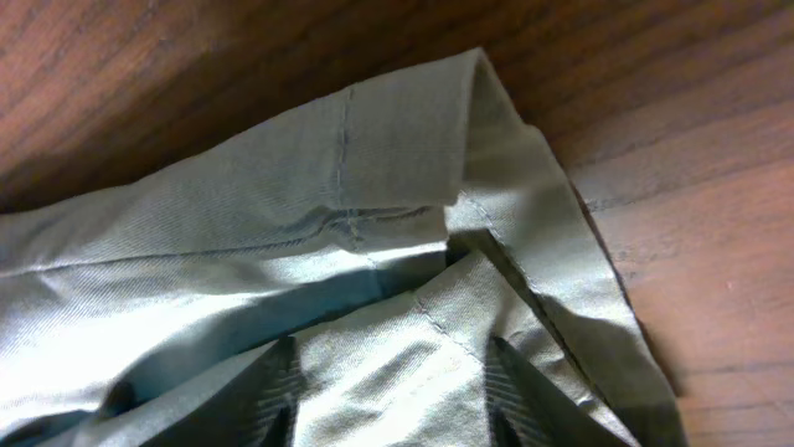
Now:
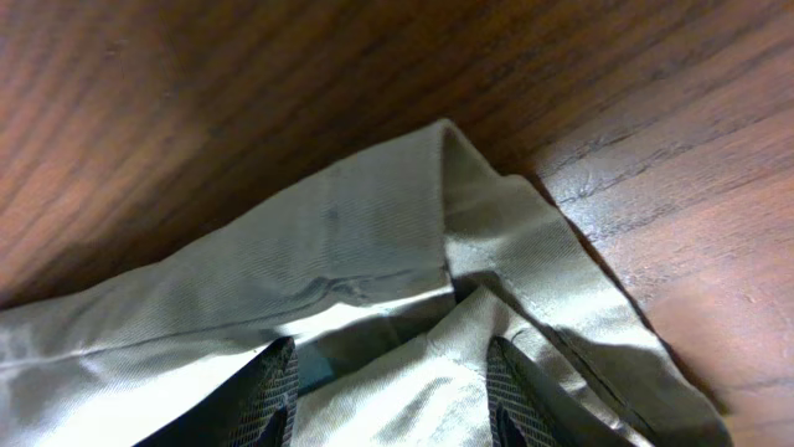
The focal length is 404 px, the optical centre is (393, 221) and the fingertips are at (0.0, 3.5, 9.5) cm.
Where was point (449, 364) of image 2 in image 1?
[433, 328]
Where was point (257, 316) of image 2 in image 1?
[243, 245]
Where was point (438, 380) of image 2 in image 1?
[420, 345]
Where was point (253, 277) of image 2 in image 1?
[245, 199]
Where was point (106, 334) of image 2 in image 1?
[70, 250]
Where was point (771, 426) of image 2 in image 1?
[716, 411]
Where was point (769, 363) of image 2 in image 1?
[730, 350]
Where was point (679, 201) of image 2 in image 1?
[683, 179]
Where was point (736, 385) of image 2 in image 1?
[695, 369]
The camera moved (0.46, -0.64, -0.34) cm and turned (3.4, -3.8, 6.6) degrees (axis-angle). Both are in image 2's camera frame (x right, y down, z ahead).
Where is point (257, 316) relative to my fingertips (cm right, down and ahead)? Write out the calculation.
Match in image 1: (243, 245)
Lens distortion: small
Corrected for the turn = (243, 245) rotated by (-3.4, 3.8, -6.6) degrees = (277, 284)
Disparity in y = 284 − 316 = -32 px
Pixels from centre = 284 − 221 = 63 px
Depth = (focal length × move down − pixels from centre × move ahead) ÷ disparity = (404 × (-0.64) − 63 × (-0.34)) ÷ (-32) = (-258.56 − (-21.42)) ÷ (-32) = -237.14 ÷ (-32) = 7.4 cm
Right of the camera = (x − centre x) × depth ÷ focal length = (257 − 393) × 7.4 ÷ 404 = -2.5 cm
Down from the camera = (y − centre y) × depth ÷ focal length = (316 − 221) × 7.4 ÷ 404 = 1.7 cm
From the fingertips = (right, down, depth) − fingertips = (-2.5, 1.7, 7.4) − (0.0, 3.5, 9.5) = (-2.5, -1.8, -2.1) cm
Between the fingers? no
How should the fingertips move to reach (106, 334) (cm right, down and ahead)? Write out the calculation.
Match in image 1: (70, 250)
Lens distortion: small
Corrected for the turn = (70, 250) rotated by (-3.4, 3.8, -6.6) degrees = (116, 306)
Disparity in y = 306 − 334 = -28 px
Pixels from centre = 306 − 221 = 85 px
Depth = (focal length × move down − pixels from centre × move ahead) ÷ disparity = (404 × (-0.64) − 85 × (-0.34)) ÷ (-28) = (-258.56 − (-28.9)) ÷ (-28) = -229.66 ÷ (-28) = 8.2 cm
Right of the camera = (x − centre x) × depth ÷ focal length = (106 − 393) × 8.2 ÷ 404 = -5.8 cm
Down from the camera = (y − centre y) × depth ÷ focal length = (334 − 221) × 8.2 ÷ 404 = 2.3 cm
From the fingertips = (right, down, depth) − fingertips = (-5.8, 2.3, 8.2) − (0.0, 3.5, 9.5) = (-5.8, -1.2, -1.3) cm
Between the fingers? no
